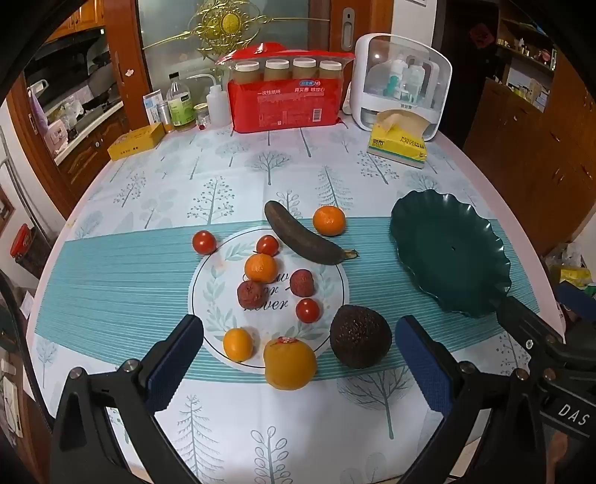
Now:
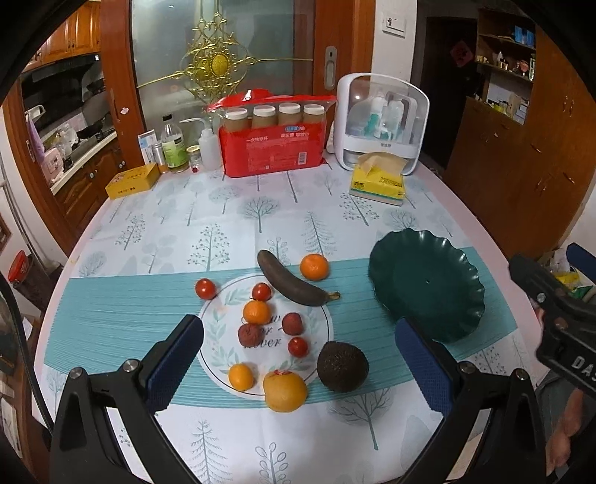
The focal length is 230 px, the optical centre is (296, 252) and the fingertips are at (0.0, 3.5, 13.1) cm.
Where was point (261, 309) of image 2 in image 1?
[266, 265]
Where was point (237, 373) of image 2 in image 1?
[234, 340]
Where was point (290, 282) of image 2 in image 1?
[301, 235]
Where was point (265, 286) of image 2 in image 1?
[272, 239]
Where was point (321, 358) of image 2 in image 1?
[336, 324]
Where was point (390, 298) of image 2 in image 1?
[415, 261]
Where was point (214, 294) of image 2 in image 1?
[214, 248]
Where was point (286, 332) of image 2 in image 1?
[294, 292]
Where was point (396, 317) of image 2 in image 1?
[421, 284]
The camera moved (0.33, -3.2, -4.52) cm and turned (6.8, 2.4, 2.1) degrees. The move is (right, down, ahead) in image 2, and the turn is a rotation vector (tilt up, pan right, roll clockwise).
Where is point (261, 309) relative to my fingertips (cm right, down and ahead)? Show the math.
Match in image 1: (266, 265)
Lens distortion: too large to triangulate
Estimated depth ≈ 30.2 cm
Right of the camera ≈ -4.8 cm
Down from the camera ≈ 7.8 cm
Offset = (right, down, depth) - fingertips = (-4.8, 7.8, 30.2) - (0.0, 3.5, 13.1) = (-4.8, 4.3, 17.1) cm
If I closed now, would that point be between the fingertips? no
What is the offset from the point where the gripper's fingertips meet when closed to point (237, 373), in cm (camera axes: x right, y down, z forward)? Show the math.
Match in image 1: (234, 340)
Lens distortion: too large to triangulate
Estimated depth ≈ 24.6 cm
Right of the camera ≈ -7.3 cm
Down from the camera ≈ 14.8 cm
Offset = (right, down, depth) - fingertips = (-7.3, 14.8, 24.6) - (0.0, 3.5, 13.1) = (-7.3, 11.3, 11.5) cm
If I closed now, would that point be between the fingertips? no
